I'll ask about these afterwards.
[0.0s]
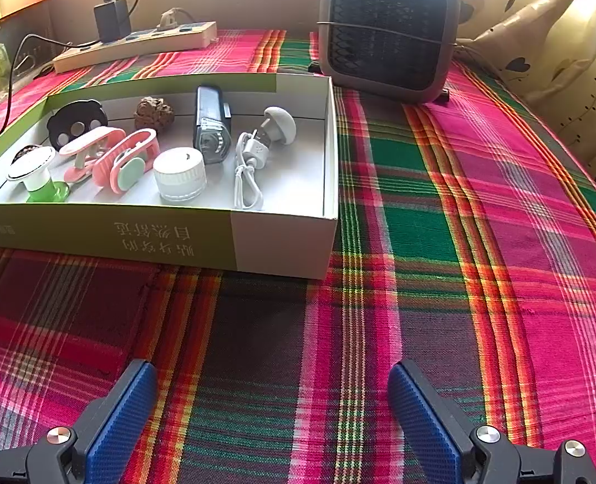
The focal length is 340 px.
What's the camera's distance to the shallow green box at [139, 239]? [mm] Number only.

133

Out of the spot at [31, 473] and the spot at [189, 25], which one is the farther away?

spot at [189, 25]

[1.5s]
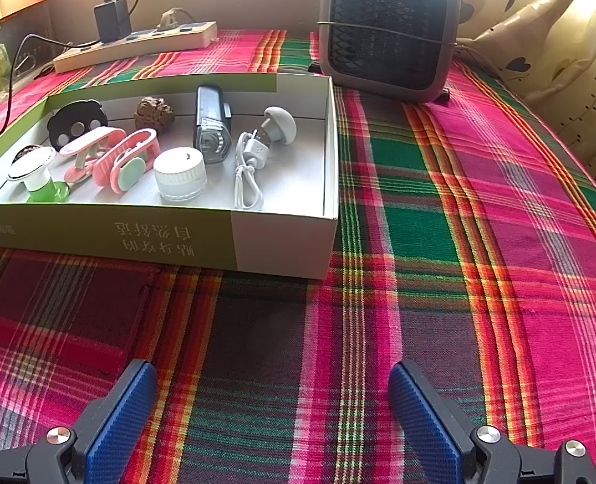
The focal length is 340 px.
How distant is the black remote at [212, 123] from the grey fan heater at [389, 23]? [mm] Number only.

178

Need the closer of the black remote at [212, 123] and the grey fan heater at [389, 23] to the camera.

black remote

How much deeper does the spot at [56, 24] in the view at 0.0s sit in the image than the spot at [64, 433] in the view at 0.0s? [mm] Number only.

406

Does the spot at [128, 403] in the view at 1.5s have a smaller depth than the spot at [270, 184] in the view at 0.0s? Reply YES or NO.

YES.

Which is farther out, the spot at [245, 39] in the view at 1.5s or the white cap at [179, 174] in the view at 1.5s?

spot at [245, 39] in the view at 1.5s

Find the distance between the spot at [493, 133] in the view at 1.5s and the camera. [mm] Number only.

272

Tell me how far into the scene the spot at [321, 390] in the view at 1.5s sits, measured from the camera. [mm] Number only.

115

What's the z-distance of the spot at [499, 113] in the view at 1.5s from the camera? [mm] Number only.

318

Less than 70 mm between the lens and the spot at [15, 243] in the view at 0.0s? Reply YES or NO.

NO.

